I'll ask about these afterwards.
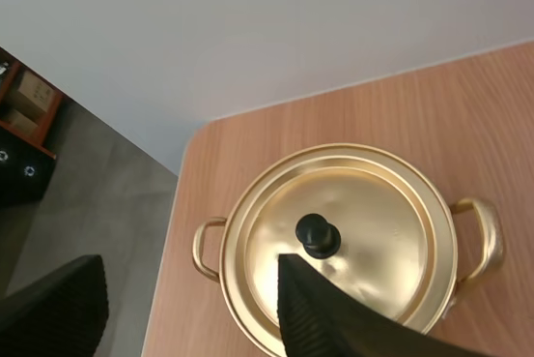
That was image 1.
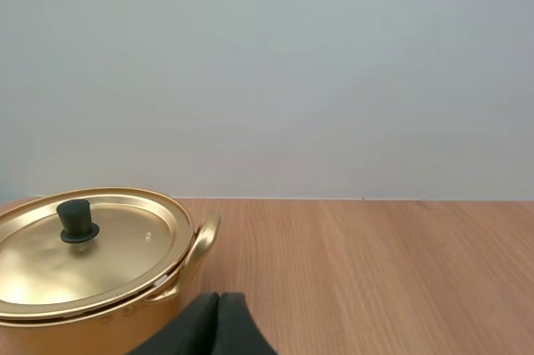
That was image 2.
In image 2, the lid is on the left.
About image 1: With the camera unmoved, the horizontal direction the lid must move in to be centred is left.
